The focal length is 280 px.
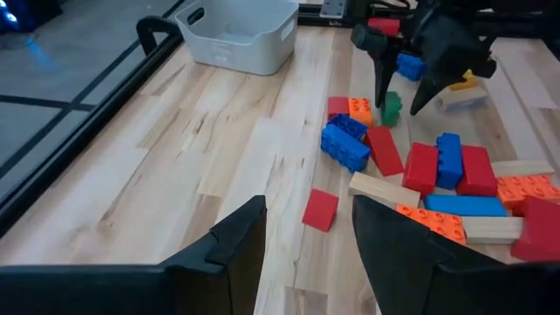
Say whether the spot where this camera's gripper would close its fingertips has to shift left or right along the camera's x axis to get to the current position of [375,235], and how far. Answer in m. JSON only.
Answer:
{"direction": "right", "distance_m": 0.018}

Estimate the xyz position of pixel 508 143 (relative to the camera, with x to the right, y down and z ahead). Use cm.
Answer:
(30.5, -2.2, 37.8)

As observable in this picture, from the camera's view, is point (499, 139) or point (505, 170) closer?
point (505, 170)

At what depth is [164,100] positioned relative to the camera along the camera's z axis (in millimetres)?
470

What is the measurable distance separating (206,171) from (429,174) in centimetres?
26.5

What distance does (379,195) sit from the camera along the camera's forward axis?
12.36 inches

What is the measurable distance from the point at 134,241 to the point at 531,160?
0.47m

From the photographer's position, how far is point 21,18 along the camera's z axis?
2674 millimetres

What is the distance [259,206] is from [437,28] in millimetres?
323

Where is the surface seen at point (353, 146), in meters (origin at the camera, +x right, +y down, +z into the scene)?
(0.086, -0.016, 0.342)

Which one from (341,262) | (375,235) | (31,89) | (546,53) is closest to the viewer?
(375,235)

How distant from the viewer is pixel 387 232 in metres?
0.08

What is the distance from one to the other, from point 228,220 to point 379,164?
0.994ft

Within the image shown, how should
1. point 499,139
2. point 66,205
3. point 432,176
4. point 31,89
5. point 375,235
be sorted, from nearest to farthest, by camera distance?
point 375,235
point 432,176
point 66,205
point 499,139
point 31,89

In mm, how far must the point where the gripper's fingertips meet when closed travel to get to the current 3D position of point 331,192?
232

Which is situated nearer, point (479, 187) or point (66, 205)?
point (479, 187)

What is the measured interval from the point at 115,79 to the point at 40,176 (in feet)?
6.82

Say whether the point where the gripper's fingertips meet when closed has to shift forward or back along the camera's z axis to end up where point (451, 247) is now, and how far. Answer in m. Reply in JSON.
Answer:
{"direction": "back", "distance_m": 0.045}

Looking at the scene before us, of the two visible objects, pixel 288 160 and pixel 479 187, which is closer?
pixel 479 187

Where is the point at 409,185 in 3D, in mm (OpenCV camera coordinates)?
(141, 29, 316)

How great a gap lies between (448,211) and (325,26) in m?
0.49

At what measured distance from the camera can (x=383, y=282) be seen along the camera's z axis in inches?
3.19

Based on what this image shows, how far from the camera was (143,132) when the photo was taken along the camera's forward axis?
419 millimetres

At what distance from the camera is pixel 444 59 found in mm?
292

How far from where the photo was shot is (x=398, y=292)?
0.239 ft

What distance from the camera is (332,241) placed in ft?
0.97

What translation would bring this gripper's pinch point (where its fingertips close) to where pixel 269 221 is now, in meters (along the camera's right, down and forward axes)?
(-0.024, 0.049, 0.205)
